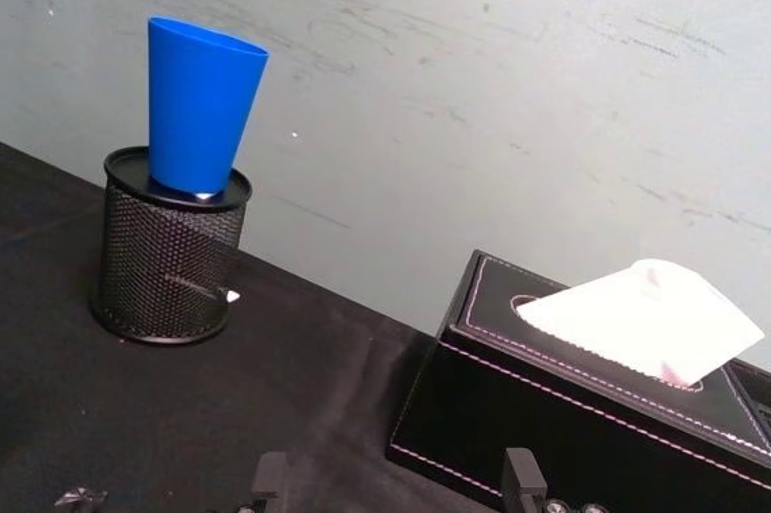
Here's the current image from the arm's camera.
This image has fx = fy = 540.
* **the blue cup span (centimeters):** 9
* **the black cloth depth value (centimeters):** 28
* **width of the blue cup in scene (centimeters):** 5
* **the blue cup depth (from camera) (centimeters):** 26
